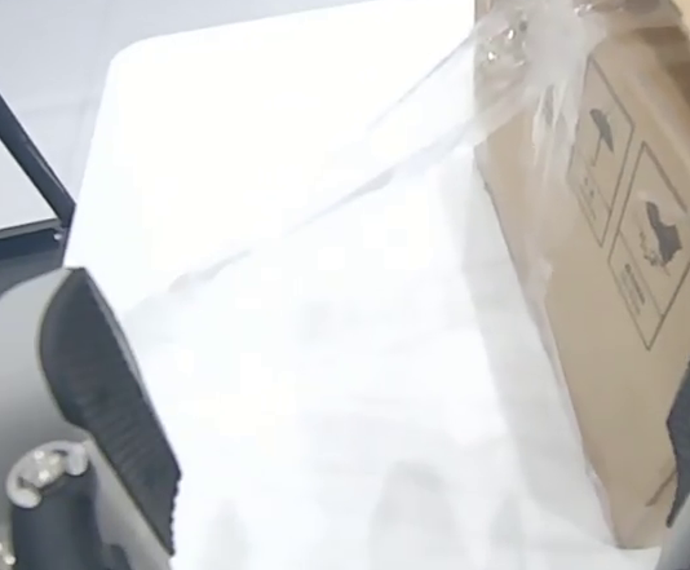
From the viewpoint of this shot, is the point at [178, 268] under 0.2 metres away?
Answer:
no
Compute the depth of the point at [4, 337] in camera coordinates. Give it in m.
Answer:
approx. 0.091 metres
Tell me the distance between the point at [70, 122] and the point at [615, 568]. Give it in m.
Answer:
approx. 1.651 metres
